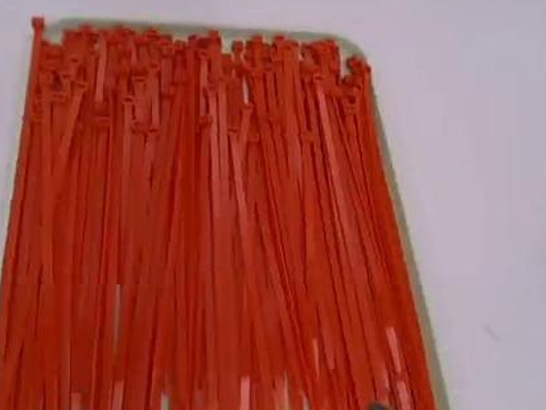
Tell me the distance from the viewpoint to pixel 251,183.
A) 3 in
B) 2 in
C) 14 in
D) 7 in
C
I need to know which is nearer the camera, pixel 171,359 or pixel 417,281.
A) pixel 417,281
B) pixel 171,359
B
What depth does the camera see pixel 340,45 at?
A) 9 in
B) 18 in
B
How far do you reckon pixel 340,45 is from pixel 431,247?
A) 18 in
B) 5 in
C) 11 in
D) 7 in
D
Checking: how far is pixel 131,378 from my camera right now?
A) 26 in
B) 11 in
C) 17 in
B
